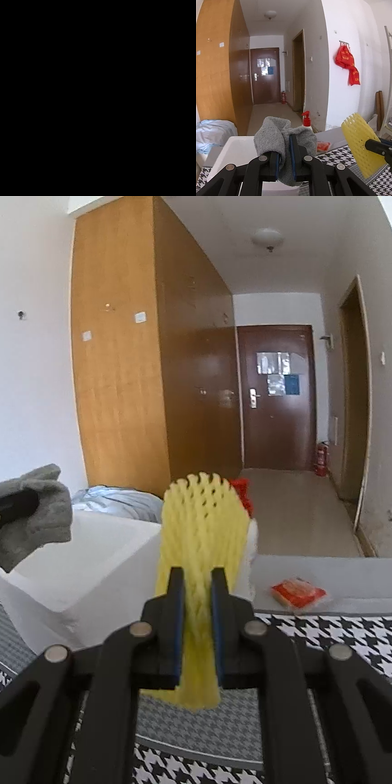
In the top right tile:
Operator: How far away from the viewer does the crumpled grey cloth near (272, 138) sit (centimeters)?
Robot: 9.9
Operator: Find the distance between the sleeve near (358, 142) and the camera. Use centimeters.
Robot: 14.3
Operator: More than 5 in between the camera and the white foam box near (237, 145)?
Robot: Yes.
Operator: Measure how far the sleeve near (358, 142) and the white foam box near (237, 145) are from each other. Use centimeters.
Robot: 29.4
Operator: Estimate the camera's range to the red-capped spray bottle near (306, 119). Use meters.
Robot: 0.367
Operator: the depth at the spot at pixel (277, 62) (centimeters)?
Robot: 366.3
